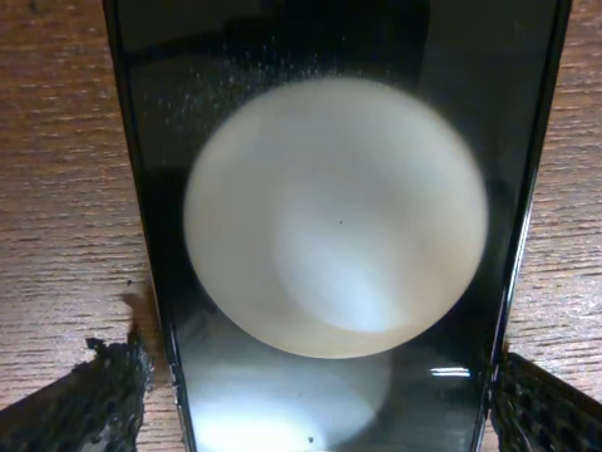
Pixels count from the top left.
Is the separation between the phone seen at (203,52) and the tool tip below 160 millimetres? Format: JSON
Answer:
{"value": true}
